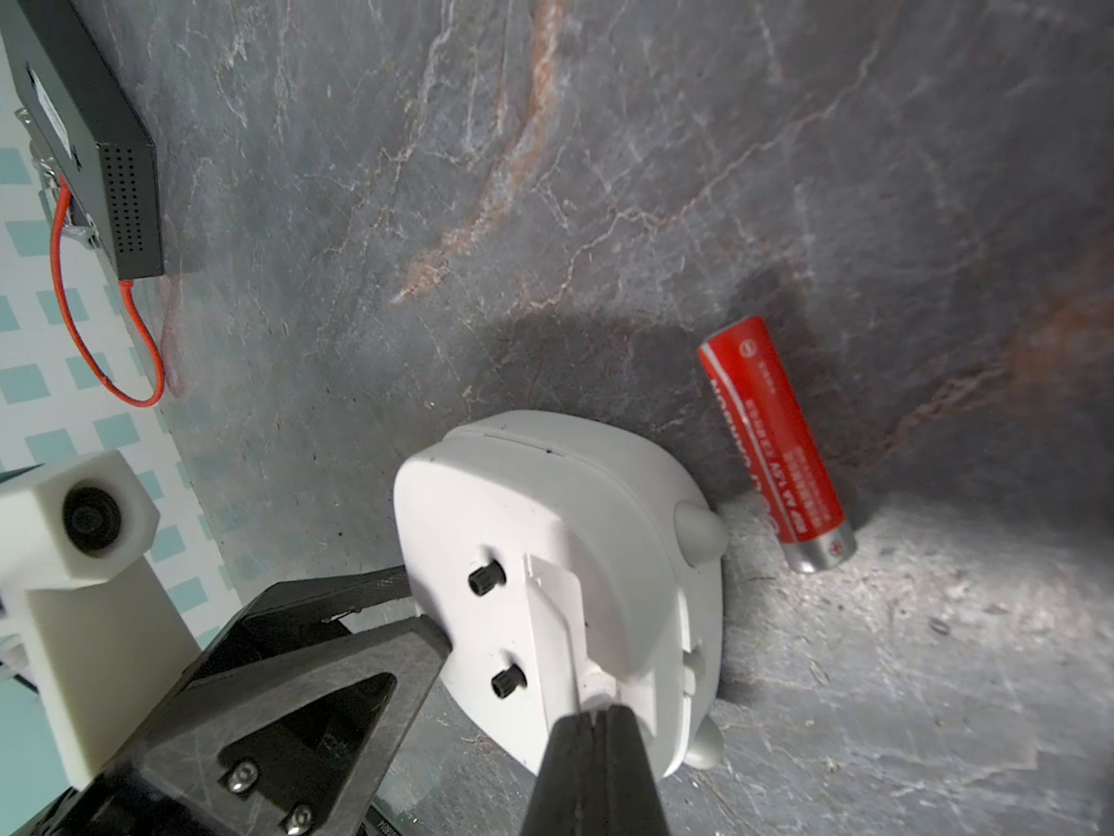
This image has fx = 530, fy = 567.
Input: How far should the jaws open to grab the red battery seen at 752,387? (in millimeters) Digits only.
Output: 13
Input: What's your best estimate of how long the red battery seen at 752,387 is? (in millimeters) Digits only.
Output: 47
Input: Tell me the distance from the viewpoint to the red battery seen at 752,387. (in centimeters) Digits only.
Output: 9.9
